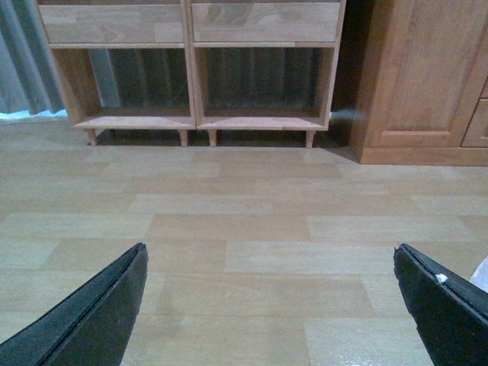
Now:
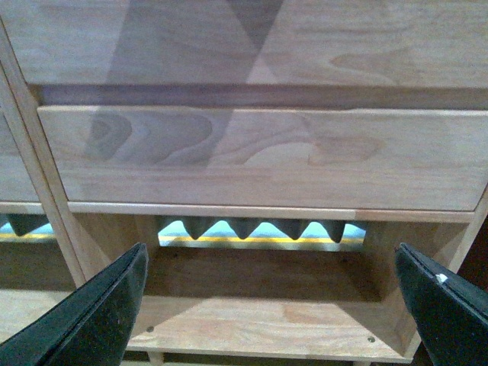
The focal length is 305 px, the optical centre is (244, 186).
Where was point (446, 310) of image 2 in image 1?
on the gripper
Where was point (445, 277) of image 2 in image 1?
on the gripper
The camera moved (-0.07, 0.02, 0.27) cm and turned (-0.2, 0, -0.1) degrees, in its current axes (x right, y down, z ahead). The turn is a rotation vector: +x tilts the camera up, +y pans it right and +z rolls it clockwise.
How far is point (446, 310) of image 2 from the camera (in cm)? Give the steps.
Same point in image 1: it moves with the camera, so can't triangulate
Estimated depth ≈ 7.8 cm
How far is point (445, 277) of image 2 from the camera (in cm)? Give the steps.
Same point in image 1: it moves with the camera, so can't triangulate
Estimated depth ≈ 8.0 cm
